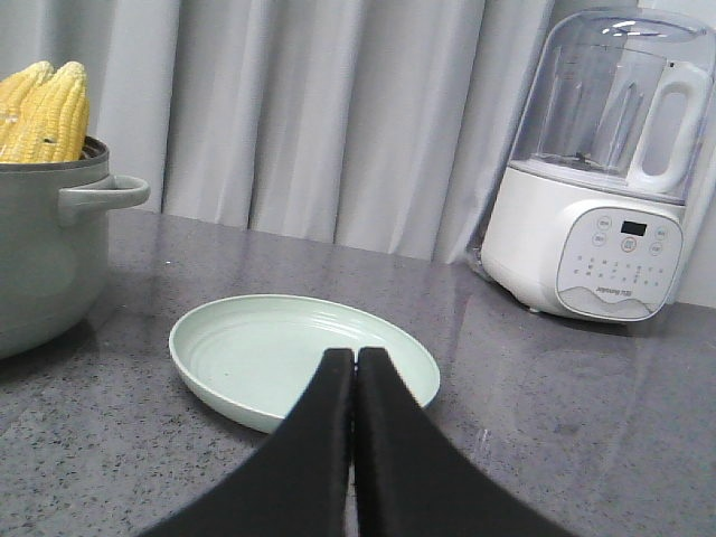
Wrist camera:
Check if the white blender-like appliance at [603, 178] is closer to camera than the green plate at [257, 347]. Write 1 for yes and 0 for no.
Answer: 0
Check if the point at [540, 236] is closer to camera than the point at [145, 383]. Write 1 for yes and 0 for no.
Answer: 0
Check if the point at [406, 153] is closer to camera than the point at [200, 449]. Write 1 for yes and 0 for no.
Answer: 0
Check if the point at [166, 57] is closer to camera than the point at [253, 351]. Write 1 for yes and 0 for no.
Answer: 0
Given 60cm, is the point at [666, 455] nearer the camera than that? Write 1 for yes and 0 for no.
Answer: 1
